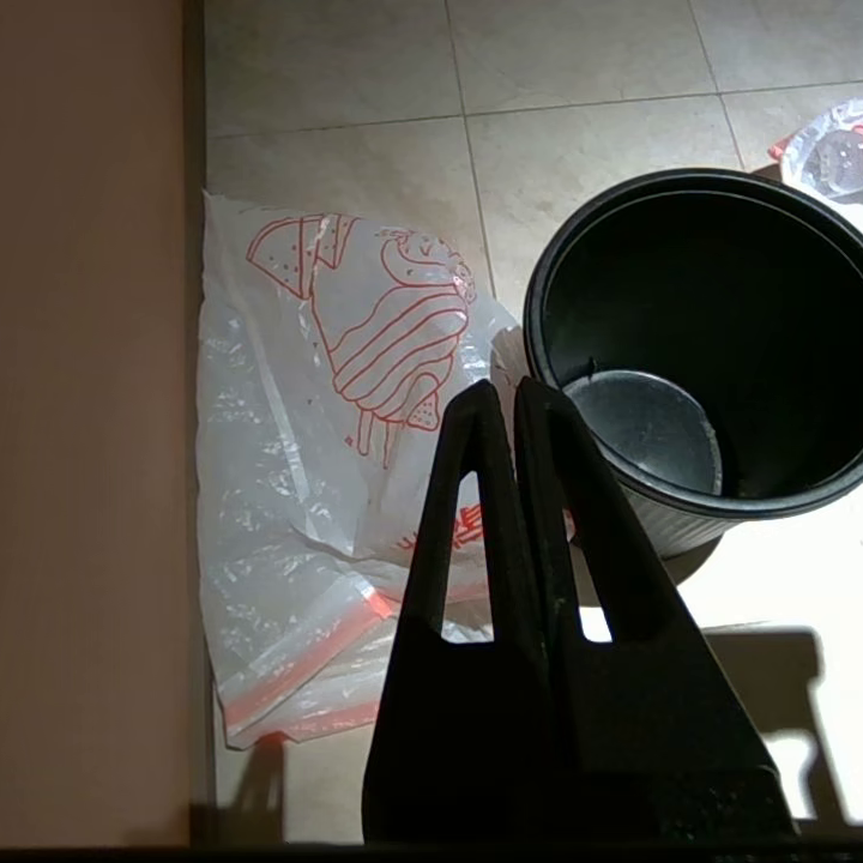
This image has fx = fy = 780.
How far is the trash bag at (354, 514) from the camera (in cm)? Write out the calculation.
Real size ≈ 41.5 cm
Edges: (345, 725), (368, 219)
Apparent size = √((368 - 345)² + (725 - 219)²) = 507 px
Distance = focal length × real size / apparent size = 780 × 41.5 / 507 = 63.8 cm
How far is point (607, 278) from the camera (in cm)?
63.1
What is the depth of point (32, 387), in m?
0.356
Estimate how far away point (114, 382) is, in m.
0.473
